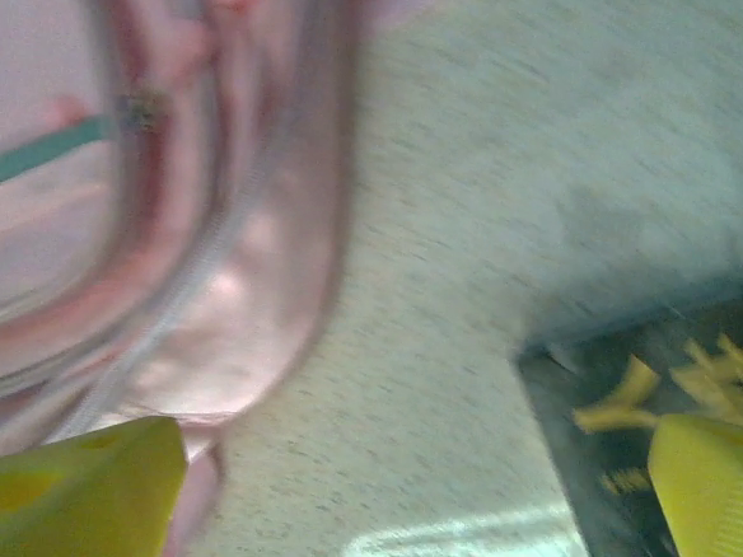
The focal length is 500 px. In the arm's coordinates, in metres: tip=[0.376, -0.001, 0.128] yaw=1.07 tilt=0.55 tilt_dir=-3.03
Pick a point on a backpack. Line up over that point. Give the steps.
Backpack: at (191, 226)
Going straight down, the gripper lands at: (511, 337)
Offset right in the image: about -0.118 m
Offset up in the image: about 0.046 m
Image right, in the arm's axes = (cos(yaw), sin(yaw)) = (cos(1.07), sin(1.07)) = (0.480, 0.877)
Image up, in the arm's axes = (-sin(yaw), cos(yaw)) = (-0.877, 0.480)
Move = offset right * image right + offset up * image up = -0.118 * (0.480, 0.877) + 0.046 * (-0.877, 0.480) = (-0.097, -0.081) m
New position = tip + move = (0.376, -0.001) + (-0.097, -0.081) = (0.279, -0.082) m
Distance to move = sqrt((-0.097)^2 + (-0.081)^2) = 0.126 m
Lined up before moving (within 0.02 m)? 0.126 >= 0.02, so no
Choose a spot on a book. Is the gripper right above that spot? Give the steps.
Book: at (612, 417)
Going straight down, the gripper lands at: (511, 337)
Offset right in the image: about 0.037 m
Offset up in the image: about -0.023 m
Image right, in the arm's axes = (cos(yaw), sin(yaw)) = (cos(1.07), sin(1.07)) = (0.480, 0.877)
Image up, in the arm's axes = (-sin(yaw), cos(yaw)) = (-0.877, 0.480)
Move = offset right * image right + offset up * image up = 0.037 * (0.480, 0.877) + (-0.023) * (-0.877, 0.480) = (0.038, 0.021) m
New position = tip + move = (0.376, -0.001) + (0.038, 0.021) = (0.414, 0.020) m
Distance to move = sqrt(0.038^2 + 0.021^2) = 0.043 m
Lined up (within 0.02 m)? 0.043 >= 0.02, so no
